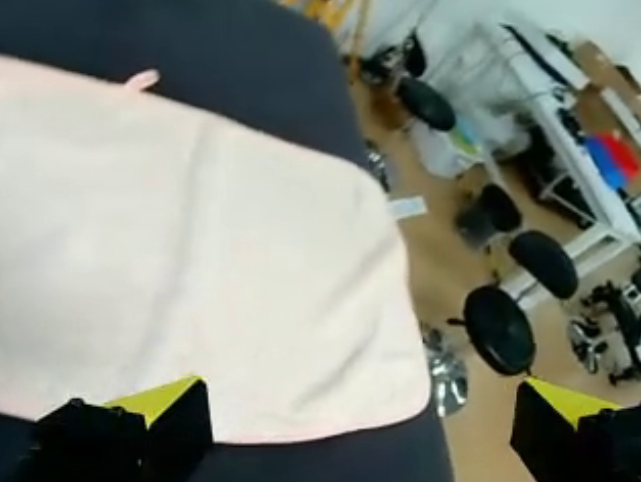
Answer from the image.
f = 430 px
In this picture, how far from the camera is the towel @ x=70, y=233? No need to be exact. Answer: 0.3m
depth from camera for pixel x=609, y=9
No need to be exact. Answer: 2.2m
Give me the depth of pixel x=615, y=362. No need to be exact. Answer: 2.2m
